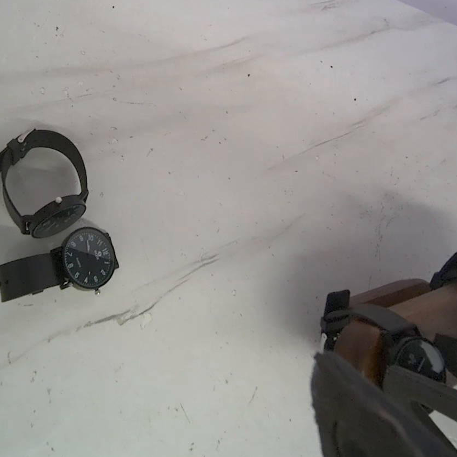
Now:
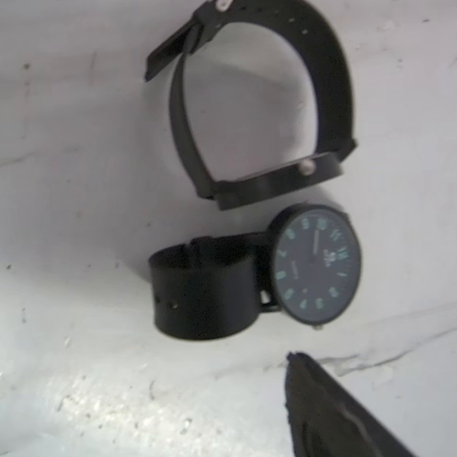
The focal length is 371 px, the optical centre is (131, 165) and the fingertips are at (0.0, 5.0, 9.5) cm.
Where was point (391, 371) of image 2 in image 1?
[149, 316]
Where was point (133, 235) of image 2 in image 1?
out of view
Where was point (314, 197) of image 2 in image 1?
[85, 224]
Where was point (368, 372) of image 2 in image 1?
[137, 319]
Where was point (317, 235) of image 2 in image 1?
[89, 243]
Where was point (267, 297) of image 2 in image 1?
[66, 280]
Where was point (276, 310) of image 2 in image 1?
[71, 285]
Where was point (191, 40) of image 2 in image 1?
[7, 157]
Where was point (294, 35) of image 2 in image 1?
[62, 149]
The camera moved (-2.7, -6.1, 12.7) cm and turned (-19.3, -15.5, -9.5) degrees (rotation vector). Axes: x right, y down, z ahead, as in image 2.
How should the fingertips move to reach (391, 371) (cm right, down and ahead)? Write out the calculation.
In image 1: (149, 316)
Lens distortion: small
Without the rotation = (149, 316) rotated by (19.3, 15.5, 9.5) degrees = (234, 196)
Disparity in y = 196 - 371 = -175 px
Pixels from centre = 196 - 165 = 31 px
Depth = (focal length × move down - pixels from centre × move ahead) / disparity = (371 × (-6.1) - 31 × 12.7) / (-175) = (-2263.1 - 393.7) / (-175) = -2656.8 / (-175) = 15.2 cm
Right of the camera ≈ 10.7 cm
Down from the camera ≈ 8.0 cm
Offset = (right, down, depth) - fingertips = (10.7, 8.0, 15.2) - (0.0, 5.0, 9.5) = (10.7, 3.0, 5.7) cm
Would closing now pinch that exact spot? no
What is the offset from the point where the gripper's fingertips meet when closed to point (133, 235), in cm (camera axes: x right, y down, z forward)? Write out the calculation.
In image 1: out of view, so can't triangulate
Depth by eye ≈ 14.0 cm
Right of the camera = (x - centre x) × depth / focal length = (133 - 131) × 14.0 / 371 = 0.1 cm
Down from the camera = (y - centre y) × depth / focal length = (235 - 165) × 14.0 / 371 = 2.6 cm
Offset = (right, down, depth) - fingertips = (0.1, 2.6, 14.0) - (0.0, 5.0, 9.5) = (0.1, -2.4, 4.5) cm
Would closing now pinch that exact spot? no
